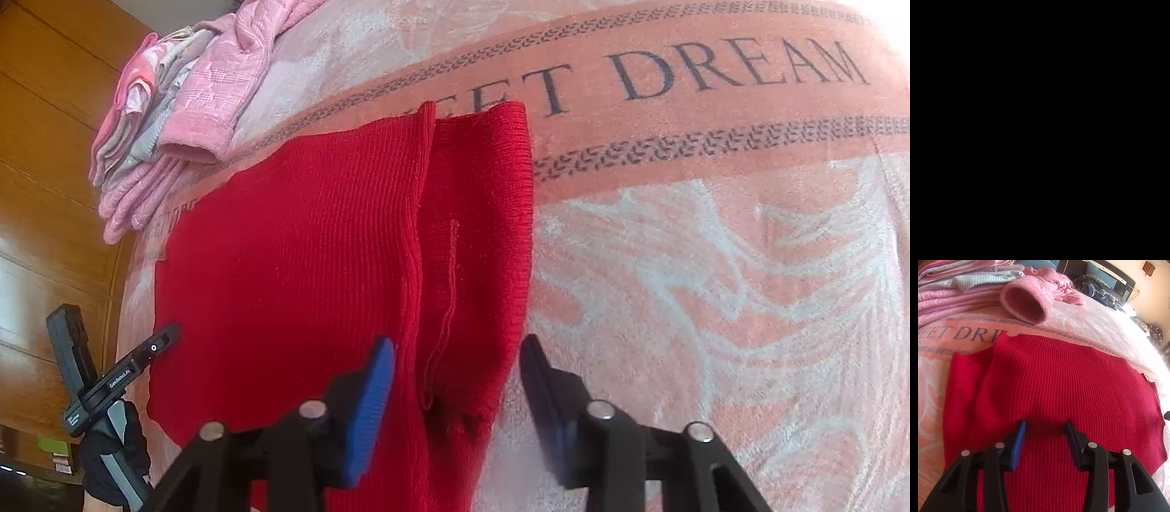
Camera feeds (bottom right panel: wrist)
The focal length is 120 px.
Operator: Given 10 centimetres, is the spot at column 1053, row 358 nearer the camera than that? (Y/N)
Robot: N.
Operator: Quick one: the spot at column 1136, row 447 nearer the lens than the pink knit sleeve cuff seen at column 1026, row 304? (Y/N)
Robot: Y.
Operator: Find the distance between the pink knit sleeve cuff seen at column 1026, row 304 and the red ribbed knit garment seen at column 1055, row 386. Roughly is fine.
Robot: 20 centimetres.
